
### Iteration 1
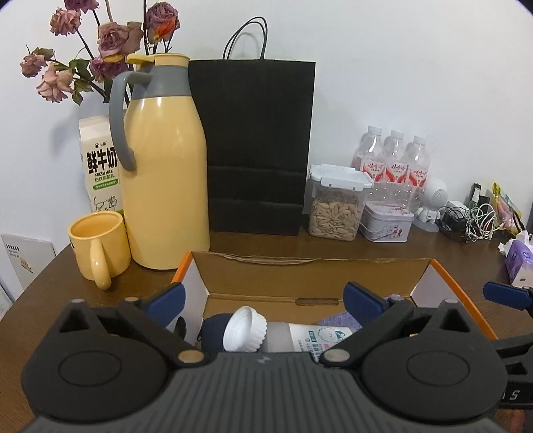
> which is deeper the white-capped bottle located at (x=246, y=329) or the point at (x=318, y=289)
The point at (x=318, y=289)
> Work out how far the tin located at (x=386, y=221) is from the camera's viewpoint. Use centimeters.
45.7 centimetres
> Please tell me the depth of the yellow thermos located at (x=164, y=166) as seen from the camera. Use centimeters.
29.4 centimetres

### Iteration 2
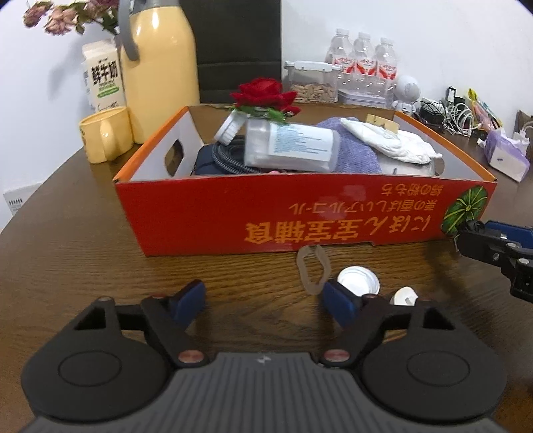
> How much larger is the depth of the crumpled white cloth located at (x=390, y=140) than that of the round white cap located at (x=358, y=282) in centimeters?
4.1 centimetres
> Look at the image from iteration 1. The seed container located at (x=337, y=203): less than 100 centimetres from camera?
Yes
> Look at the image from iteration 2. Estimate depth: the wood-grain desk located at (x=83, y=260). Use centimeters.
18.2 centimetres
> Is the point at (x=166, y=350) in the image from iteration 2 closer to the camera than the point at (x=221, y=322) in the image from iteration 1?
Yes
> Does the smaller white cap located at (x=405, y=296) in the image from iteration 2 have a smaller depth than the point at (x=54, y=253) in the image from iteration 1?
Yes
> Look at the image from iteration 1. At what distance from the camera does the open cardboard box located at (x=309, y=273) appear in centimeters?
29.4 centimetres
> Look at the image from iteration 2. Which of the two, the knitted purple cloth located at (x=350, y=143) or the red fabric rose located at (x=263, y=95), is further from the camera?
The knitted purple cloth
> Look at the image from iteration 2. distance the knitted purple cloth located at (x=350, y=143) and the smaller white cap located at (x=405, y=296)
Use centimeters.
14.9 centimetres
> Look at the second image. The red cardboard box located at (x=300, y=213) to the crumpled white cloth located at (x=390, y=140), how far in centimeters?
12.0 centimetres
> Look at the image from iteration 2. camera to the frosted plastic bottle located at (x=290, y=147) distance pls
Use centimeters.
20.1 centimetres
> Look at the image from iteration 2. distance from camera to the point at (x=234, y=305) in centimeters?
15.5 centimetres
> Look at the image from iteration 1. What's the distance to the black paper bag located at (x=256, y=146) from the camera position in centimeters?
42.2 centimetres
